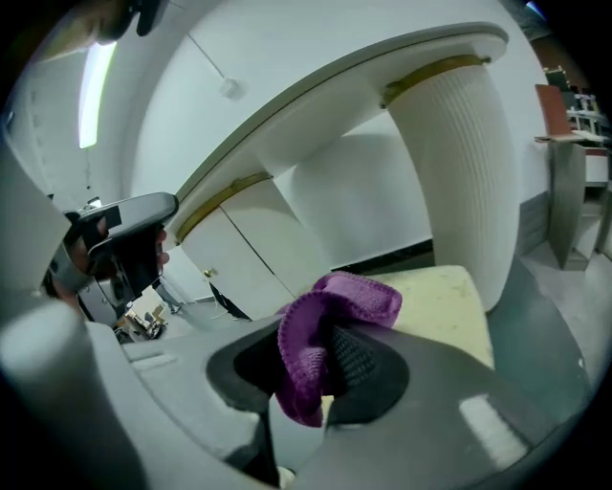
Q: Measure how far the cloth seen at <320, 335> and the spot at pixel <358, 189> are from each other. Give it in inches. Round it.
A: 27
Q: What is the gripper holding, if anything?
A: The gripper is holding a purple cloth between its jaws.
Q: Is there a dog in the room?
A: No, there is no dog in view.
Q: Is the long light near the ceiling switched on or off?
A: switched on
